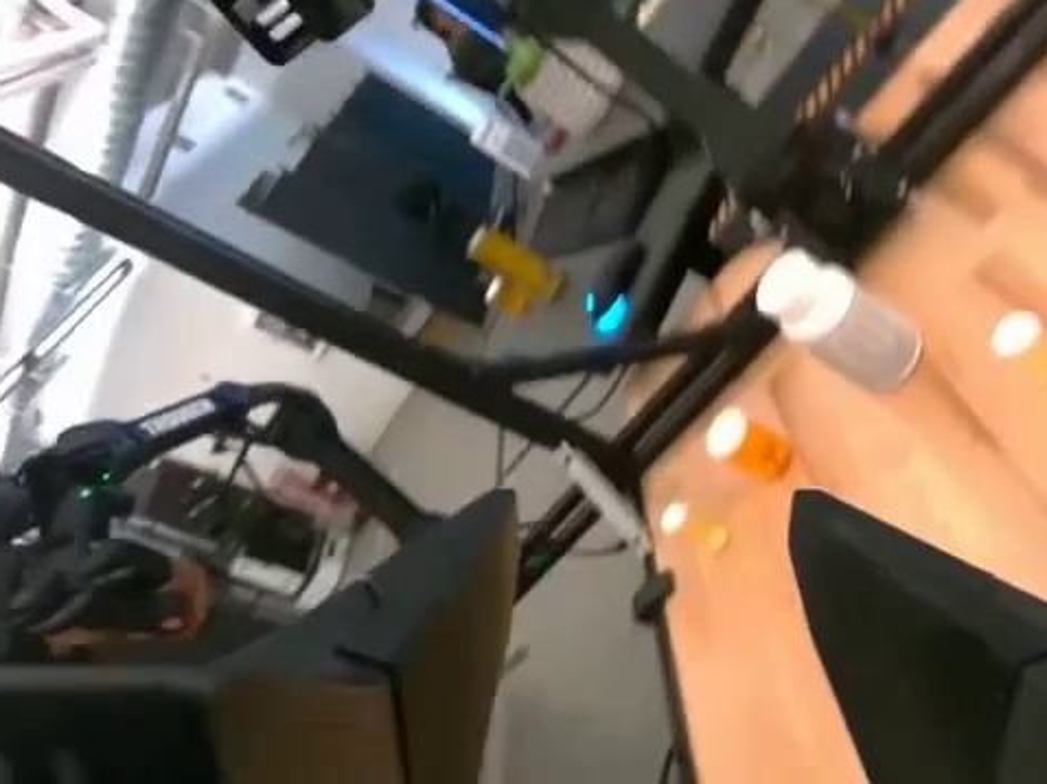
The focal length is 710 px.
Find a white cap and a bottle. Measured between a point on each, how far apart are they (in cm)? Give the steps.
White cap: pixel (1021, 327), depth ≈ 42.2 cm
Bottle: pixel (859, 336), depth ≈ 53.8 cm
Difference across the image ≈ 5.4 cm
Depth difference = 53.8 - 42.2 = 11.6 cm
Total distance = √(difference across the image² + depth difference²) = √(5.4² + 11.6²) = 12.8 cm
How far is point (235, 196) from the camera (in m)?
4.480
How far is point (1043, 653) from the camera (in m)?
0.059
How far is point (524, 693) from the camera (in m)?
2.410
